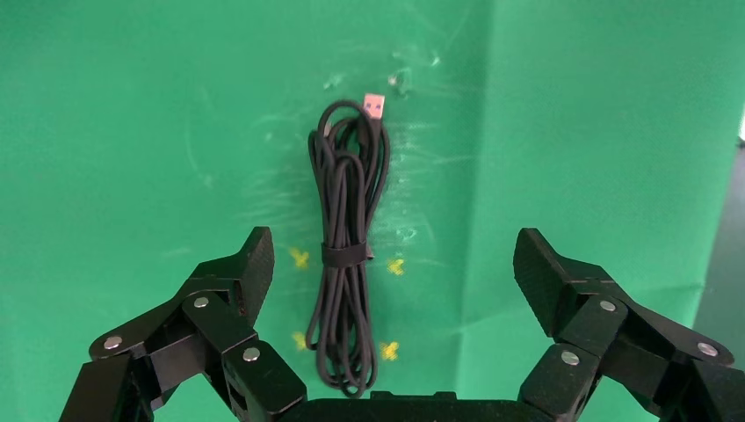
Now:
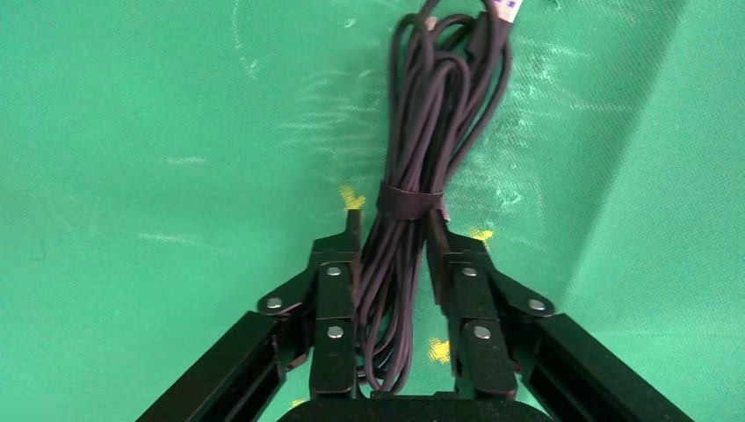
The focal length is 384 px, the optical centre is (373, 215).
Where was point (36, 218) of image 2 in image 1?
[75, 315]
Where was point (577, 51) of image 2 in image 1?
[427, 124]
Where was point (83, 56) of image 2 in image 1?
[89, 196]
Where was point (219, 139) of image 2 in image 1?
[195, 233]
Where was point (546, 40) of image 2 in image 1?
[404, 121]
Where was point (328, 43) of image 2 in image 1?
[255, 154]
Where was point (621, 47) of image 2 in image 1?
[455, 117]
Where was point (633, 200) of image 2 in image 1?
[494, 217]
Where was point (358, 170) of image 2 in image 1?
[298, 235]
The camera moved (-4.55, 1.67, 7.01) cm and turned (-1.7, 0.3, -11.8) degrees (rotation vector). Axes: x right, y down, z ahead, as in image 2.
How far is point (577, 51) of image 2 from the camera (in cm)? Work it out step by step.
In image 1: (427, 124)
Lens distortion: small
Corrected for the turn = (427, 124) rotated by (1.7, -0.3, 11.8) degrees = (444, 125)
Disparity in x = 444 - 577 = -133 px
Pixels from centre = 444 - 373 = 71 px
Depth = (focal length × move right - pixels from centre × move ahead) / disparity = (384 × (-4.55) - 71 × 7.01) / (-133) = (-1747.2 - 497.71) / (-133) = -2244.91 / (-133) = 16.9 cm
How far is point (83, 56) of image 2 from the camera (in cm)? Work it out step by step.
In image 1: (89, 196)
Lens distortion: small
Corrected for the turn = (89, 196) rotated by (1.7, -0.3, 11.8) degrees = (96, 126)
Disparity in y = 126 - 56 = 70 px
Pixels from centre = 126 - 215 = -89 px
Depth = (focal length × move down - pixels from centre × move ahead) / disparity = (384 × 1.67 - (-89) × 7.01) / 70 = (641.28 - (-623.89)) / 70 = 1265.17 / 70 = 18.1 cm
